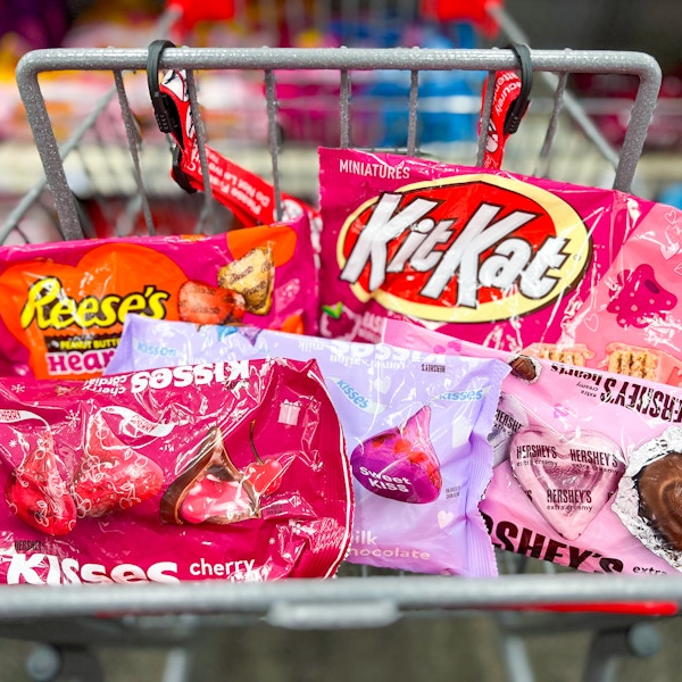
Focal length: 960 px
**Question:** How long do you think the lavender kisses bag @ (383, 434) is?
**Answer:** I make the lavender kisses bag @ (383, 434) about 25.9 cm.

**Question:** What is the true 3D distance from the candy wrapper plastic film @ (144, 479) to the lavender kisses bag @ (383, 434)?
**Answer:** I get 14.1 cm.

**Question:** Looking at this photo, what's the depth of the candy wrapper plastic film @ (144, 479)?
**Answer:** 53.1 cm or so.

